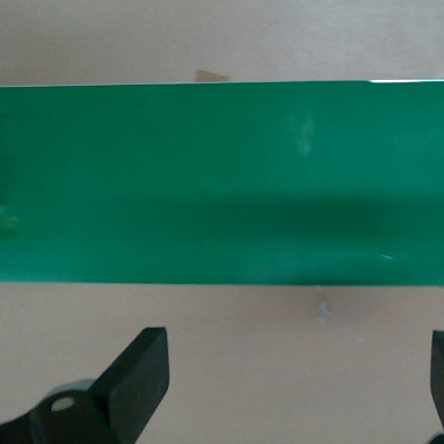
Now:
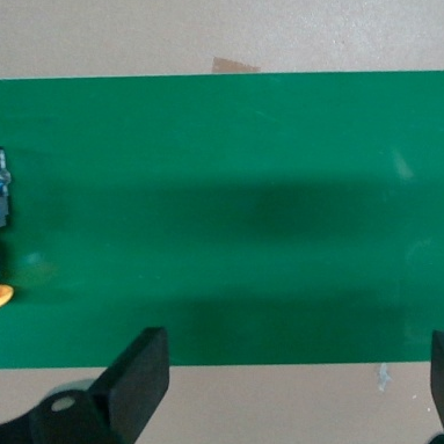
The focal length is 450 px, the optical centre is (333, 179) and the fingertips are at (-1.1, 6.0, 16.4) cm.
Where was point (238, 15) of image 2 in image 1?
[213, 39]
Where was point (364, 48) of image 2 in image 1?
[306, 62]
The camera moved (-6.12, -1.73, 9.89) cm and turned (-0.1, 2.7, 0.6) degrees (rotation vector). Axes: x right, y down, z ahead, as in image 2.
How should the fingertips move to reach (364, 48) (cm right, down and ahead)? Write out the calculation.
Match in image 1: (306, 62)
Lens distortion: small
Corrected for the turn = (306, 62) rotated by (0.1, -2.7, -0.6) degrees = (283, 61)
Disparity in x = 283 - 364 = -81 px
Pixels from centre = 283 - 333 = -50 px
Depth = (focal length * move right - pixels from centre * move ahead) / disparity = (450 * (-6.12) - (-50) * 9.89) / (-81) = (-2754 - (-494.5)) / (-81) = -2259.5 / (-81) = 27.9 cm
Right of the camera = (x - centre x) * depth / focal length = (364 - 333) * 27.9 / 450 = 1.9 cm
Down from the camera = (y - centre y) * depth / focal length = (48 - 179) * 27.9 / 450 = -8.1 cm
Offset = (right, down, depth) - fingertips = (1.9, -8.1, 27.9) - (-1.1, 6.0, 16.4) = (3.0, -14.1, 11.5) cm
Would the fingertips close on that exact spot? no
